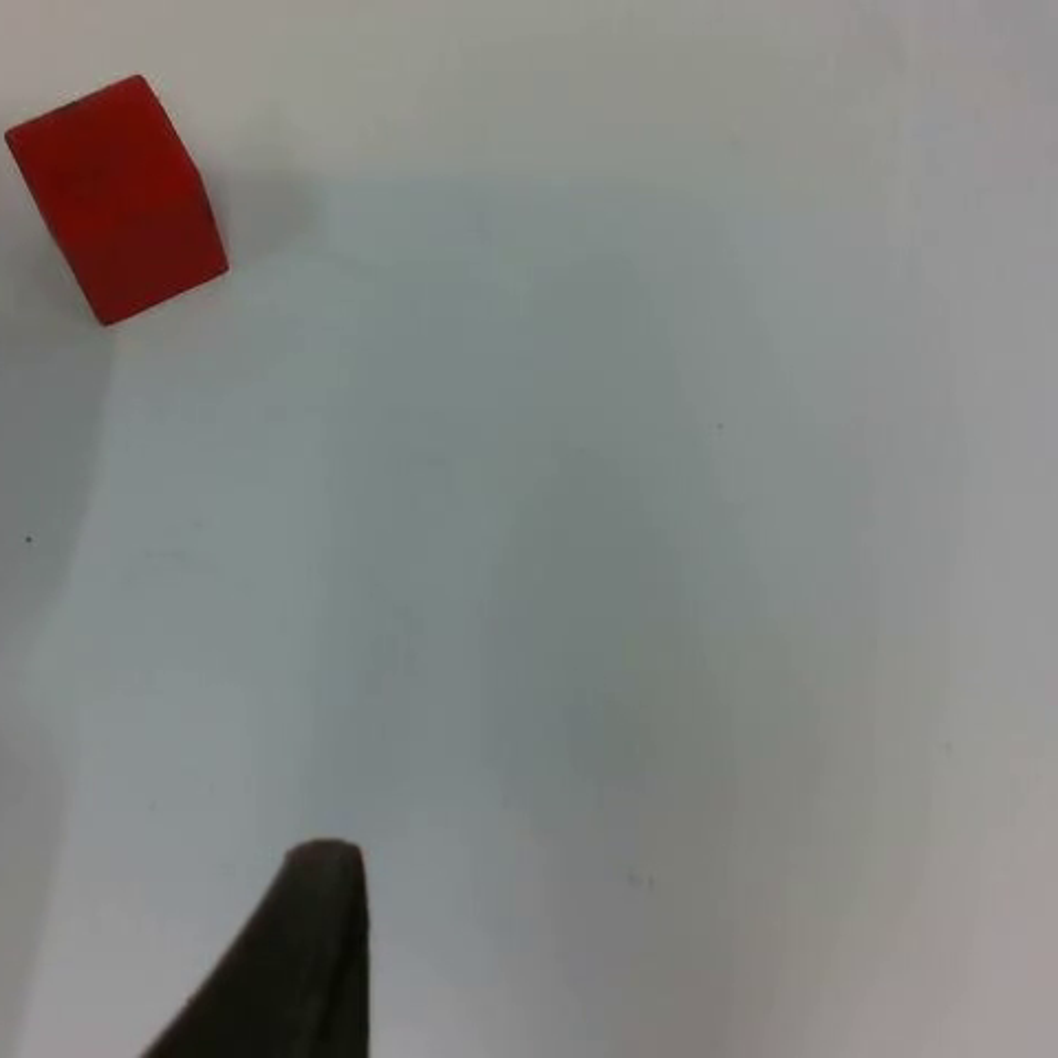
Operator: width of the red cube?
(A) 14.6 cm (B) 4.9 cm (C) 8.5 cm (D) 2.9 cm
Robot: B
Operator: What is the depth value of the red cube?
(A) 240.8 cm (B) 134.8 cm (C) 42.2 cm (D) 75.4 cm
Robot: C
